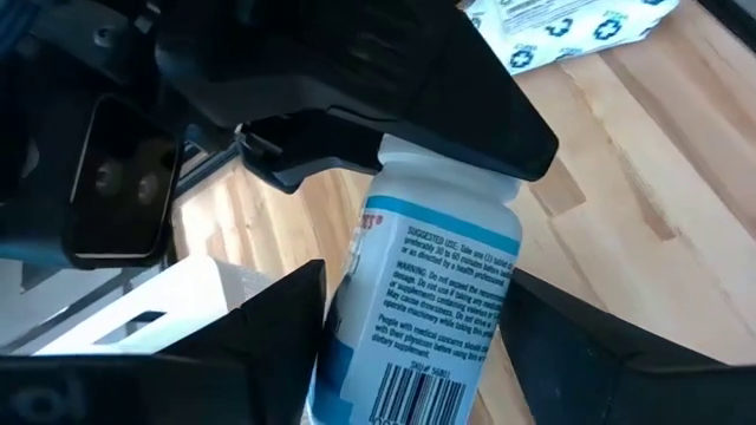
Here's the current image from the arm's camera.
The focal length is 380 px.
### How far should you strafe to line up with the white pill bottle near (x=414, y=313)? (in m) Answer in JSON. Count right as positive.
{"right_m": -0.003}

